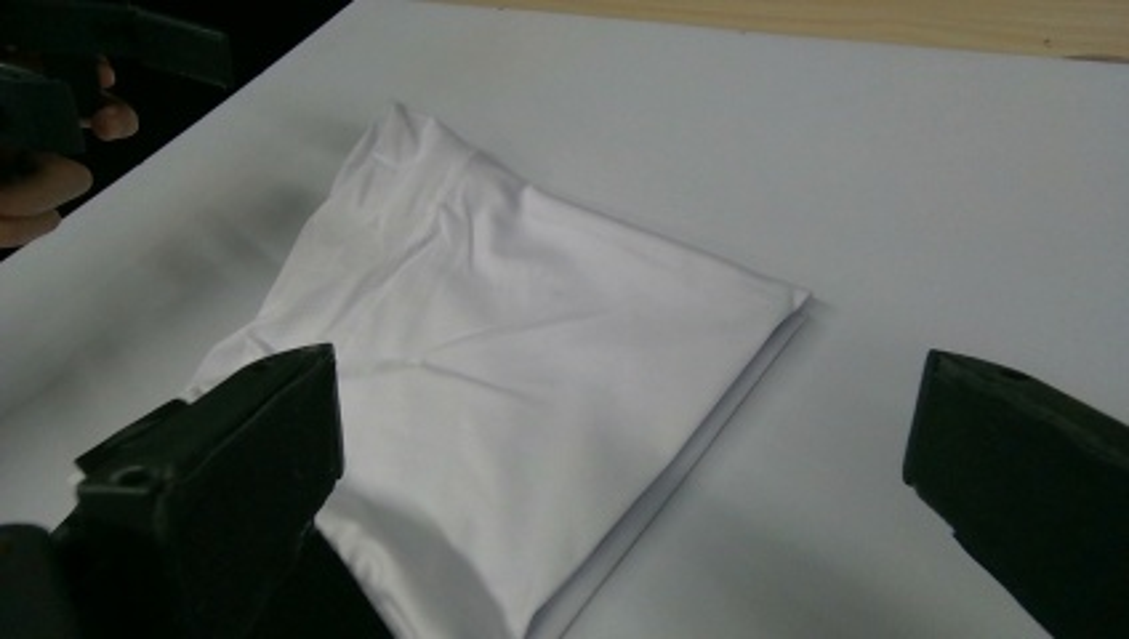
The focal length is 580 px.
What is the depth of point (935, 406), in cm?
7.7
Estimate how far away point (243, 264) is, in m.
0.32
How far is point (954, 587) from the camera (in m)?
0.13
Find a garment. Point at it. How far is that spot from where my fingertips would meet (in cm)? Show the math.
Where the fingertips would meet: pixel (609, 353), depth ≈ 11.2 cm
Garment: pixel (507, 387), depth ≈ 21.0 cm
Ahead = object depth - fingertip depth = 21.0 - 11.2 = 9.8 cm
Right of the fingertips ≈ -2.9 cm
Down from the fingertips ≈ 1.8 cm
Straight-line distance = √(ahead² + right² + down²) = √(9.8² + (-2.9)² + 1.8²) = 10.4 cm
